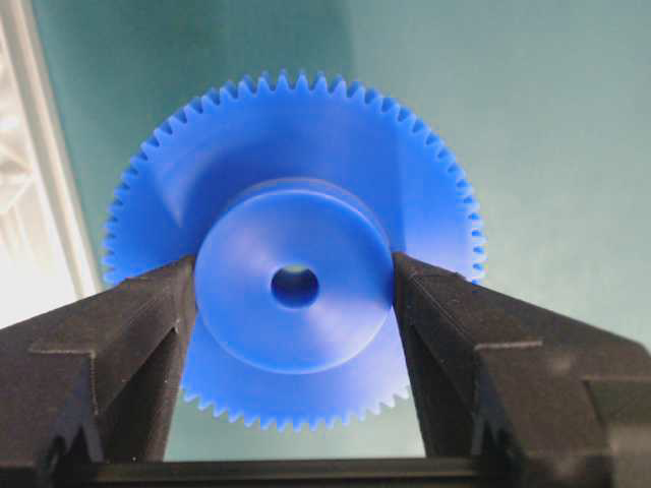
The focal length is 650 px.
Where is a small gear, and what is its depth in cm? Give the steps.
Pixel: (293, 286)
Opposite edges: (200, 97), (397, 395)
Size in pixels = √((397 - 200)² + (395 - 97)²) = 357 px
Real size ≈ 9.4 cm
Distance from the camera = focal length × real size / size in pixels = 650 × 9.4 / 357 = 17.1 cm
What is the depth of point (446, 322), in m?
0.116
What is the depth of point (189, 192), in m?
0.164
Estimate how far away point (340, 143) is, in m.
0.160
